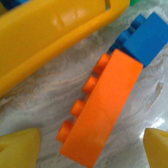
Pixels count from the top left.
The long orange-red brick at x=104, y=109: lateral and vertical shift needed to align the TCP?
Right: 6 mm, then up: 28 mm
Where's the short blue brick at x=148, y=40 relative to the claw, left or right?
Right
how far forward must the claw go to be level with the short blue brick at x=148, y=40
Approx. 16 mm
How far is the short blue brick at x=148, y=40 from the tool's pointing line, up or down, in the wrist camera image?
Up: 60 mm
